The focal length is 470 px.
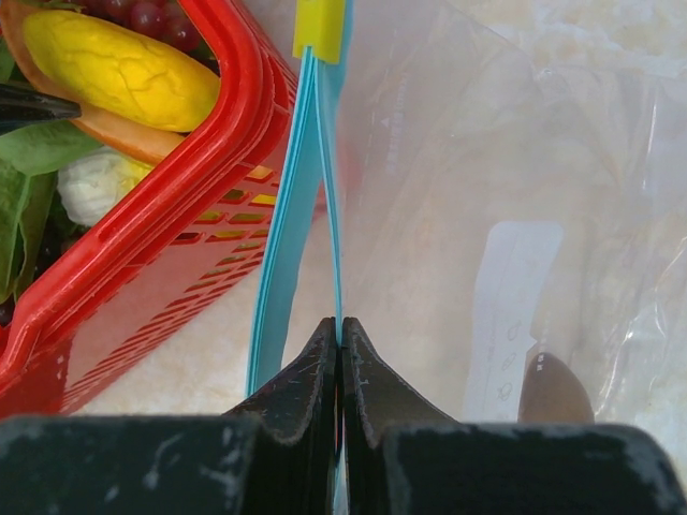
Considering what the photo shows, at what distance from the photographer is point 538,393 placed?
0.33 m

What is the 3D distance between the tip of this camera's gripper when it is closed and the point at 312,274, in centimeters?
23.7

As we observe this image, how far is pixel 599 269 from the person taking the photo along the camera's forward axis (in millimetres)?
315

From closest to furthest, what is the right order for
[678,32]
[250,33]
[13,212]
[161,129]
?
1. [250,33]
2. [161,129]
3. [678,32]
4. [13,212]

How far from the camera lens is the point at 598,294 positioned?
0.32 m

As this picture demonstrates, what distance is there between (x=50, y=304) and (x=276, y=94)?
0.332ft

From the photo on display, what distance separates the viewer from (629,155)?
0.31 metres

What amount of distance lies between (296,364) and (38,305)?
10.6cm

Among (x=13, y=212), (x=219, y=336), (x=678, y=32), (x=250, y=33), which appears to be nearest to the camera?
(x=250, y=33)

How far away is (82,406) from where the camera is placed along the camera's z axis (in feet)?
1.47

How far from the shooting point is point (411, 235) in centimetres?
35.7

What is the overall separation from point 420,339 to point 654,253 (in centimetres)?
17.2

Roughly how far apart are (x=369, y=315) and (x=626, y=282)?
18.5 cm

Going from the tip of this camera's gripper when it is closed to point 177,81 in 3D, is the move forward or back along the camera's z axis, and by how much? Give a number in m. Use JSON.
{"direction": "forward", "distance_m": 0.097}

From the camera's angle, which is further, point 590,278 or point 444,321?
point 444,321

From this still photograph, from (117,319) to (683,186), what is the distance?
1.160 ft

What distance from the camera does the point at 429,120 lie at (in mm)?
349

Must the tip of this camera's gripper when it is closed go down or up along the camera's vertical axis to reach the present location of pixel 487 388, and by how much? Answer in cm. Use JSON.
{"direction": "down", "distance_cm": 7.7}

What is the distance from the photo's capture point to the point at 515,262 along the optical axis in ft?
1.09

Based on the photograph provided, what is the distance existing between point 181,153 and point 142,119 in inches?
5.89

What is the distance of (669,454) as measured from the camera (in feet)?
1.00

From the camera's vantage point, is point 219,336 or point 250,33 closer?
point 250,33

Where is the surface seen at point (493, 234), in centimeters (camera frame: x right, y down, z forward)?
(11.0, -1.7, 33.7)

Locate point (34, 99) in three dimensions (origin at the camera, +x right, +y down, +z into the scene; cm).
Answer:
(-16.0, -8.2, 24.2)

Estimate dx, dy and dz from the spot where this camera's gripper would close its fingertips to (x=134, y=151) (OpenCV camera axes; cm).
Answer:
(-12.6, -8.6, 13.5)

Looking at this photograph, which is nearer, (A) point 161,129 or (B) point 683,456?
(A) point 161,129

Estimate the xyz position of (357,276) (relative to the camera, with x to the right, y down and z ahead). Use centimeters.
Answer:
(1.2, 1.5, 37.3)
